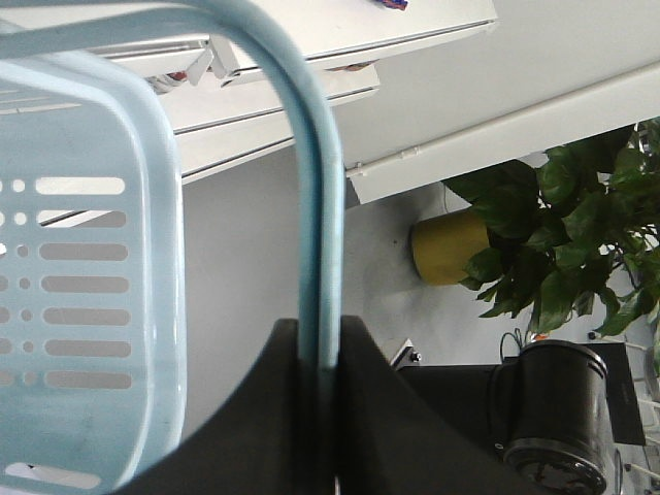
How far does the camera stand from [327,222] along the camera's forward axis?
0.323ft

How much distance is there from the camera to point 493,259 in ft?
5.099

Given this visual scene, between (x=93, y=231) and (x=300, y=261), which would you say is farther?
(x=93, y=231)

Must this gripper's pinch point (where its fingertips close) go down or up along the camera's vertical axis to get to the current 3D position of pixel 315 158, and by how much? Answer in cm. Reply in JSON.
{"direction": "up", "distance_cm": 4.3}

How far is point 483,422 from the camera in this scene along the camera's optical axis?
1.194 feet

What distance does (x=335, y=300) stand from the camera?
0.329 ft

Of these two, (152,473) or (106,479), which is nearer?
(152,473)

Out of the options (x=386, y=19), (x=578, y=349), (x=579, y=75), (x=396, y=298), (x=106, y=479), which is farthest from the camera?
(x=396, y=298)

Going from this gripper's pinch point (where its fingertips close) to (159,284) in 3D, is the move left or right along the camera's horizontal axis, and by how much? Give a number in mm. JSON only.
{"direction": "left", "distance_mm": 82}

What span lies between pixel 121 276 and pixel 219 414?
20.2 cm

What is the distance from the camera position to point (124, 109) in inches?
9.98

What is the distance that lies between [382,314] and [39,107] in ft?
4.784

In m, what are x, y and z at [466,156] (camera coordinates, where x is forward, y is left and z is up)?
(1.280, -0.370, 0.179)

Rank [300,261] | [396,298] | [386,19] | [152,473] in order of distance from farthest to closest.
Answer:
[396,298], [386,19], [300,261], [152,473]

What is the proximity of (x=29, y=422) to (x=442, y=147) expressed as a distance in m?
1.174

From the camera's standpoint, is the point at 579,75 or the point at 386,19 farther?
the point at 579,75

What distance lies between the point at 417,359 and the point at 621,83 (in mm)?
898

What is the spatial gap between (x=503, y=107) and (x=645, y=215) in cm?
53.0

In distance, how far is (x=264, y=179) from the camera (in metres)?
1.414

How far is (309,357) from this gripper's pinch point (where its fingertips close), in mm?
22

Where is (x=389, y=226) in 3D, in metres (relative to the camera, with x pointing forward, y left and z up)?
(1.739, -0.241, 0.004)

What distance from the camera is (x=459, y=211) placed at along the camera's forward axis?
173.4 cm

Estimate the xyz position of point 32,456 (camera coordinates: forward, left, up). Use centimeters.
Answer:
(25.4, 14.1, -11.3)

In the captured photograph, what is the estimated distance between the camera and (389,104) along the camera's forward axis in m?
1.306

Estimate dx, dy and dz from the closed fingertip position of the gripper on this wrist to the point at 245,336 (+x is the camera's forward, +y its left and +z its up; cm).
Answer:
(112.9, 17.8, -23.7)

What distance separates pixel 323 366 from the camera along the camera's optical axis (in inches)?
3.86

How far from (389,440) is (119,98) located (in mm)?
228
